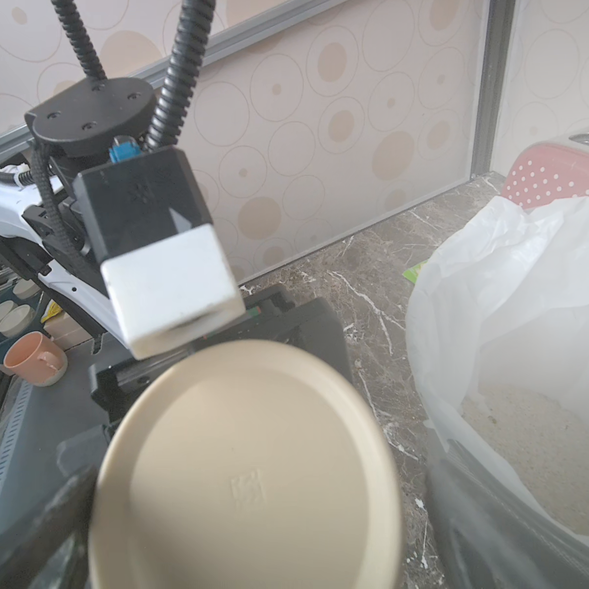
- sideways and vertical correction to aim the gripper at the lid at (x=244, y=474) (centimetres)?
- The move is 0.6 cm left and 1.1 cm up.
